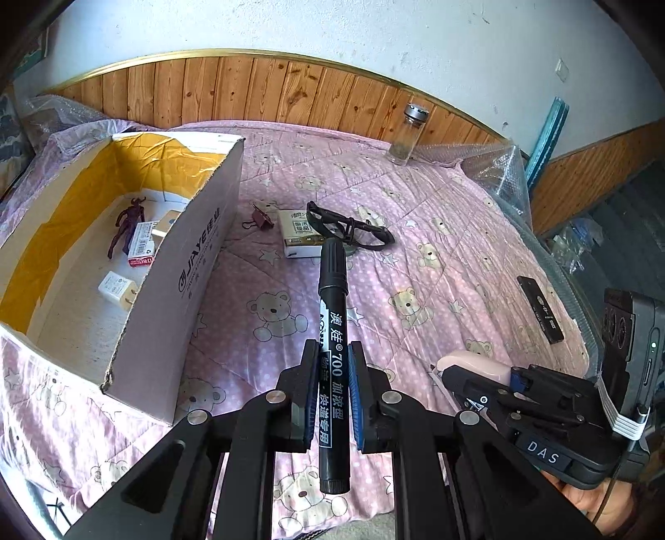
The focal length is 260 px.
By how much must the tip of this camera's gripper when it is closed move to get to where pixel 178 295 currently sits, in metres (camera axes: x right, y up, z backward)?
(-0.119, 0.024, -0.042)

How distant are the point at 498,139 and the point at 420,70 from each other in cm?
44.0

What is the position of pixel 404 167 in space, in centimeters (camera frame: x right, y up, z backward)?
(20.6, 32.7, -66.0)

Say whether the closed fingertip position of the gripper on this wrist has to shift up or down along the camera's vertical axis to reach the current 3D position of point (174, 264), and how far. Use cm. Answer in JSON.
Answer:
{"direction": "up", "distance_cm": 4.7}

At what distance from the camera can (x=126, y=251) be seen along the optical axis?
245 millimetres

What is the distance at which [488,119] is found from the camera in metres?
0.662

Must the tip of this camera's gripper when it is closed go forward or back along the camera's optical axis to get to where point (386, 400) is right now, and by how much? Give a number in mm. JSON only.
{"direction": "back", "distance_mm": 52}

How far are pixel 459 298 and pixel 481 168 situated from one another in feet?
2.493

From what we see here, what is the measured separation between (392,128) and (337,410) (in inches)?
31.81

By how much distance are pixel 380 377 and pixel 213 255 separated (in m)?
0.239

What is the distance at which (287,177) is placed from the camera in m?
0.453

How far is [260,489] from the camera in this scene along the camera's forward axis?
43 millimetres

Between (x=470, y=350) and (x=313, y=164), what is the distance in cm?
46.8

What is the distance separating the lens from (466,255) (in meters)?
0.452

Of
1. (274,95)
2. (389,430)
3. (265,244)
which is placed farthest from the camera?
(274,95)

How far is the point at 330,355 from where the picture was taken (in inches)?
4.52

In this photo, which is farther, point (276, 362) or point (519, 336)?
point (519, 336)

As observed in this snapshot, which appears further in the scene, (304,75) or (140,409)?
(304,75)

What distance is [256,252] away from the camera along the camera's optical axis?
1.032 ft

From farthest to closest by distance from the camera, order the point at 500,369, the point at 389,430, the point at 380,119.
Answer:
the point at 380,119
the point at 500,369
the point at 389,430

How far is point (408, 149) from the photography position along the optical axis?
0.644m

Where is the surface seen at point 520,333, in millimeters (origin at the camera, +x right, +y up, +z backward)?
(333, -92, -356)

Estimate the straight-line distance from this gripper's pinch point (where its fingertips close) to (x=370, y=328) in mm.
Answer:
162

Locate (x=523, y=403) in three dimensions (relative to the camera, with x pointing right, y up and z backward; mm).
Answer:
(114, -72, -107)

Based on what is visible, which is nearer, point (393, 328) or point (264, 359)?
point (264, 359)

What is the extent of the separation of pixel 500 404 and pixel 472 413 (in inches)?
3.20

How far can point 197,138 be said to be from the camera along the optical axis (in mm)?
258
